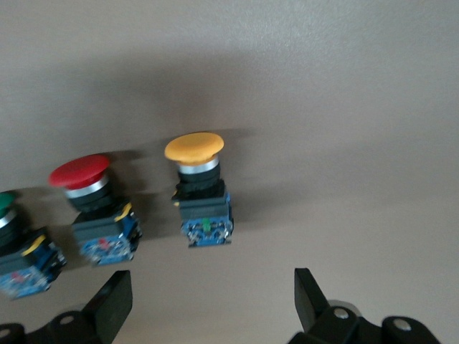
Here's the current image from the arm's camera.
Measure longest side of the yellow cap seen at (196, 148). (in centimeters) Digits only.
3.9
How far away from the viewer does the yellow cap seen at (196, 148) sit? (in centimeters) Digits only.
18.2
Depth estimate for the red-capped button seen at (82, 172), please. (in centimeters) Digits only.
18.6
